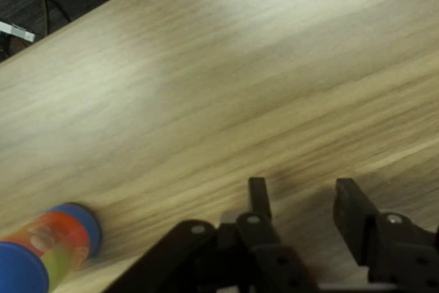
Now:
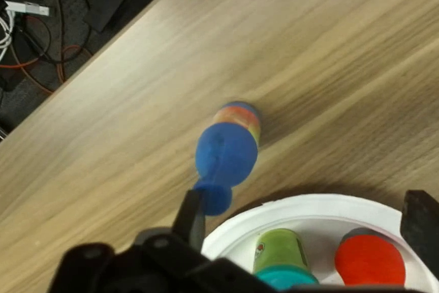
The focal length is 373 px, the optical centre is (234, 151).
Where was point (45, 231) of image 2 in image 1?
out of view
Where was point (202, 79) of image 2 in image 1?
[39, 169]
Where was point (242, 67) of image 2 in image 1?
[87, 165]
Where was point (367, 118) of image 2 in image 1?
hidden
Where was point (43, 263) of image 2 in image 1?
out of view
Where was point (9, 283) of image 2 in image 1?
out of view
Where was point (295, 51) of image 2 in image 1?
[153, 161]
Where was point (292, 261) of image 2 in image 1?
out of view
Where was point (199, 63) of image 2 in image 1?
[37, 149]
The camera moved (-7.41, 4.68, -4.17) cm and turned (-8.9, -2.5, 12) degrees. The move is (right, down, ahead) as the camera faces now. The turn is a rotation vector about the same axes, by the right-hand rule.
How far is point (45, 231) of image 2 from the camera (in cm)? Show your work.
In image 1: out of view, so can't triangulate
Depth ~ 29.9 cm
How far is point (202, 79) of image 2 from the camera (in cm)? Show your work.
In image 1: (39, 169)
Lens distortion: small
With the camera's turn undone = (39, 169) rotated by (8.9, 2.5, -12) degrees = (62, 149)
Shift in x = 62 - 202 = -140 px
Pixels from centre = 62 - 234 = -172 px
Depth = (focal length * move right - pixels from centre * move ahead) / shift = (373 * (-7.41) - (-172) * (-4.17)) / (-140) = (-2763.93 - 717.24) / (-140) = -3481.17 / (-140) = 24.9 cm
